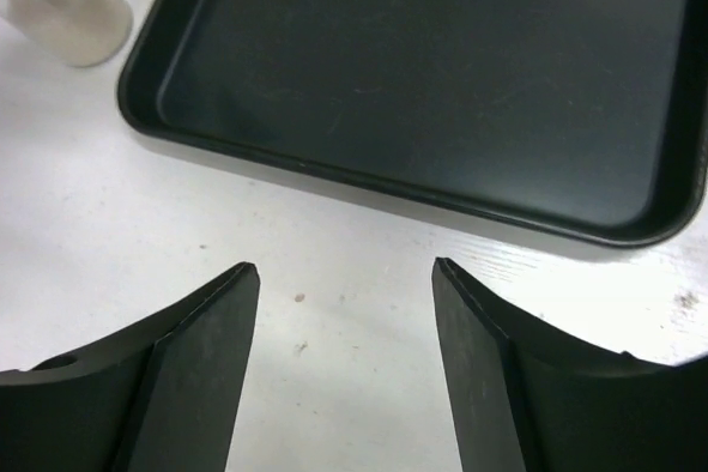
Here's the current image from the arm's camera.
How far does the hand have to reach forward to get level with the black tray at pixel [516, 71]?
about 162 millimeters
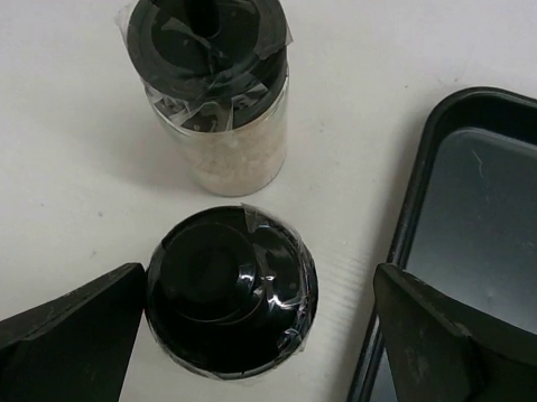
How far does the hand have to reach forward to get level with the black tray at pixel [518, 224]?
about 83 millimeters
